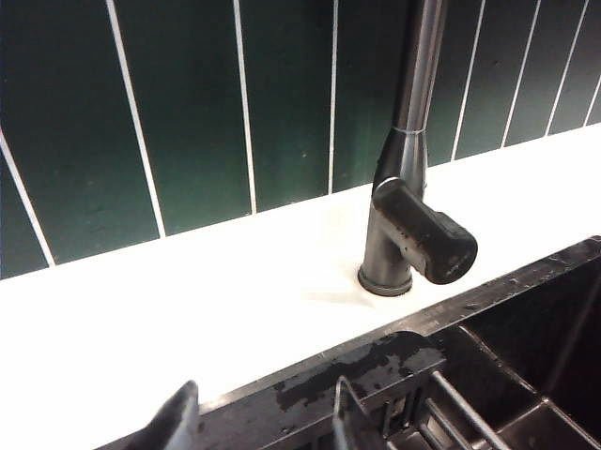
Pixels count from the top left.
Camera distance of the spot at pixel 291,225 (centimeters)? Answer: about 38.2 cm
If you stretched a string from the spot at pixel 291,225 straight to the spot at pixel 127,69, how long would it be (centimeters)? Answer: about 17.8 cm
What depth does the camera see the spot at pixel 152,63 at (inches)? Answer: about 10.9 in
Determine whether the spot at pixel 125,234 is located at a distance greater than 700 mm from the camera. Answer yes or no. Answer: no
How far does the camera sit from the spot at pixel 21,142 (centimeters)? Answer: about 26.2 cm
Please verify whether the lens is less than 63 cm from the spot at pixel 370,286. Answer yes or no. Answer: yes
